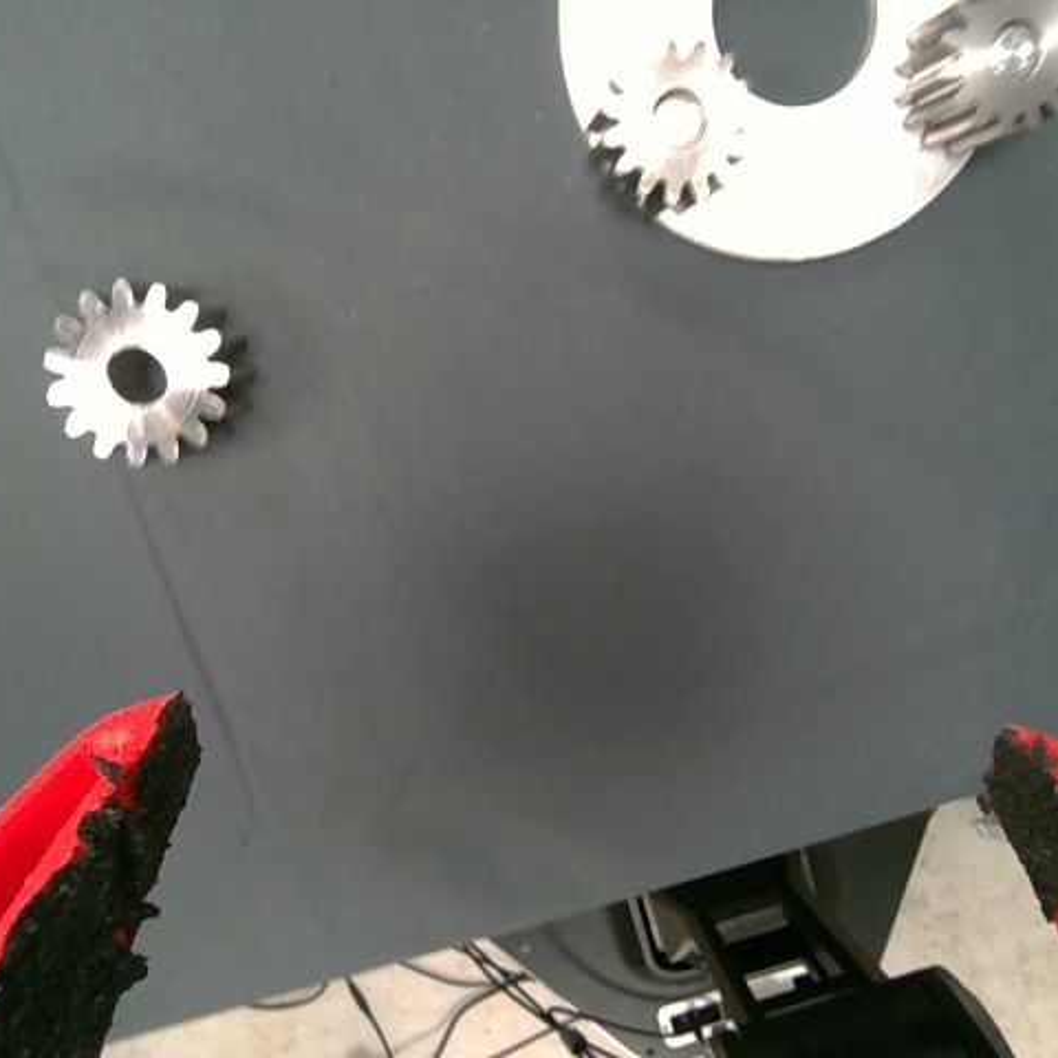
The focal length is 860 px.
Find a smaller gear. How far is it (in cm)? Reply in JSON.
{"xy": [135, 364], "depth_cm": 25.7}
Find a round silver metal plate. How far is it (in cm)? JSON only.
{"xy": [832, 175], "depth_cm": 26.1}
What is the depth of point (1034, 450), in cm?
29.5
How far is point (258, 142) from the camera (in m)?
0.252
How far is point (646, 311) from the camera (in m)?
0.273
